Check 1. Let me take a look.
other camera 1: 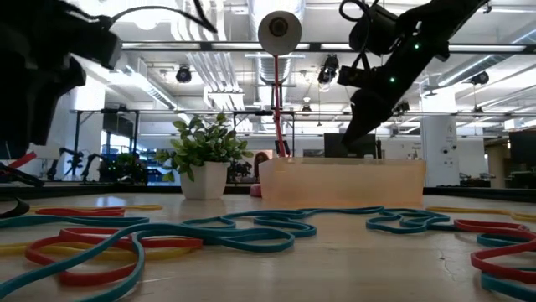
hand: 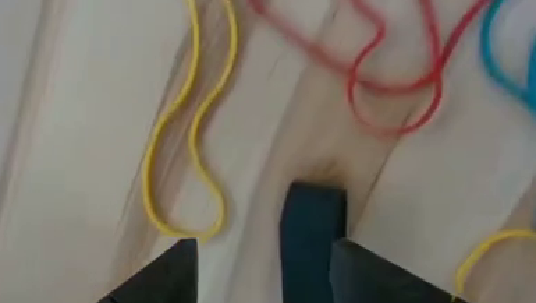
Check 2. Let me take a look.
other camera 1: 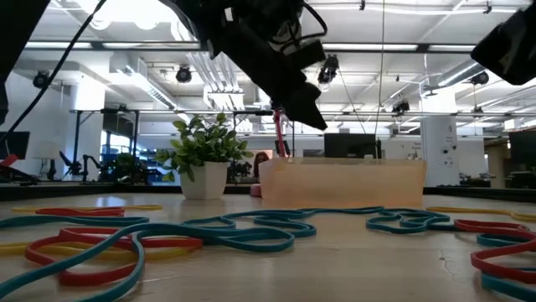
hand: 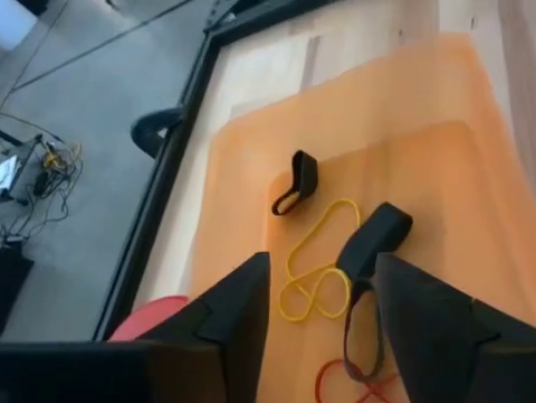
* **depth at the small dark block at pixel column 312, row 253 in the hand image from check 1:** 0.163 m
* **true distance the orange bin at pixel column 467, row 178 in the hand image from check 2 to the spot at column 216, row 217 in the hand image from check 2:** 0.172 m
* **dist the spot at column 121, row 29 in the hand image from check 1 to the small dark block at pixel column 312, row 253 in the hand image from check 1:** 0.108 m
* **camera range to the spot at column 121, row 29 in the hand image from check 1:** 0.165 m
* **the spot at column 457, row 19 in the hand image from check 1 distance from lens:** 0.155 m
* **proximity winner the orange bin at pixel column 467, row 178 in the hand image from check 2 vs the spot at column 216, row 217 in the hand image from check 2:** the orange bin at pixel column 467, row 178 in the hand image from check 2
